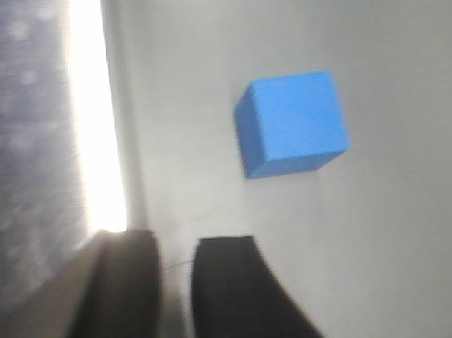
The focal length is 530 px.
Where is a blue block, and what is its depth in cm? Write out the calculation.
Position in the image: (289, 118)
Edge pixels: (238, 131), (342, 116)
Apparent size = sqrt((342 - 238)**2 + (131 - 116)**2) = 105 px
True size ~ 4.5 cm
Distance = focal length * true size / apparent size = 530 * 4.5 / 105 = 22.7 cm
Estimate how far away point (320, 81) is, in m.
0.218
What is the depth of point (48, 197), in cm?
23.3
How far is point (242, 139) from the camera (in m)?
0.238
